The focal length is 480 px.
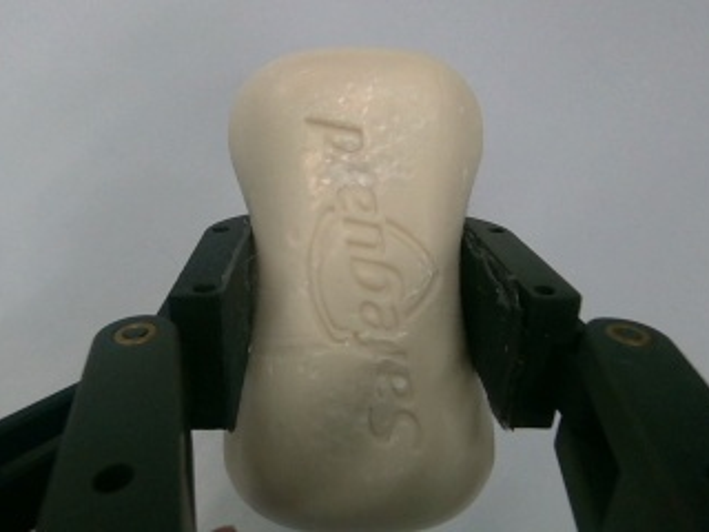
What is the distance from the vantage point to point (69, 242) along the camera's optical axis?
0.567 feet

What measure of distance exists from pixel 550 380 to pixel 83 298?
160 millimetres

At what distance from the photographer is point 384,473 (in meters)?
0.074

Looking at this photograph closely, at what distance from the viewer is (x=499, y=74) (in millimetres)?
205

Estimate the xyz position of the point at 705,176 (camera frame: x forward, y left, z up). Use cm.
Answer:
(20.7, -14.5, 3.7)

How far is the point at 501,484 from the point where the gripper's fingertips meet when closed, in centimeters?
11.8

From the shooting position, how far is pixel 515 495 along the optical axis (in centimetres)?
17.3

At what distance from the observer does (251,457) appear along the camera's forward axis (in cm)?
7.9

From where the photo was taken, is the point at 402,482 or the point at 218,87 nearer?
the point at 402,482

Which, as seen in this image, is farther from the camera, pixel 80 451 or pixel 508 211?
pixel 508 211

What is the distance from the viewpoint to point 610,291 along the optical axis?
192 millimetres

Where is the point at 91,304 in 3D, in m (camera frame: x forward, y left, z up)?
(0.169, 0.096, -0.014)

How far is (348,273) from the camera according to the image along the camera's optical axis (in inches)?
3.03

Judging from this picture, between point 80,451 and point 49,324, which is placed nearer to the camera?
point 80,451

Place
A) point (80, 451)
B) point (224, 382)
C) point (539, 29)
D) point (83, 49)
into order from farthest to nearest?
1. point (539, 29)
2. point (83, 49)
3. point (224, 382)
4. point (80, 451)

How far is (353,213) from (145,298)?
0.407ft

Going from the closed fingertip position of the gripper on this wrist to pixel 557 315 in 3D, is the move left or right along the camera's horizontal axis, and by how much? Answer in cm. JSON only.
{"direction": "right", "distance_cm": 3.2}

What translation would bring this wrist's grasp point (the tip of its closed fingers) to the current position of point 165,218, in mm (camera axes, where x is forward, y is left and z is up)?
(71, 70, 14)

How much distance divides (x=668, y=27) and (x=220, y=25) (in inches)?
7.68

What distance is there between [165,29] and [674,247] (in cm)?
22.5

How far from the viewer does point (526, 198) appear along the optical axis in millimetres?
196

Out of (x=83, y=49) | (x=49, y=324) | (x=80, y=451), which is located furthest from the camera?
(x=83, y=49)

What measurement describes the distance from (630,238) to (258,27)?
6.83 inches

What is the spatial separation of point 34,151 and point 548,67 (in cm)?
21.2

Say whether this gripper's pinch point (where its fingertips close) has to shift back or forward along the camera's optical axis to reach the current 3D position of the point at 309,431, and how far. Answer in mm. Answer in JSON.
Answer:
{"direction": "back", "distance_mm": 34}

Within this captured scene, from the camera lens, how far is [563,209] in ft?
0.645

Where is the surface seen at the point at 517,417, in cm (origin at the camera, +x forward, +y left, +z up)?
(7.6, -2.5, -2.3)
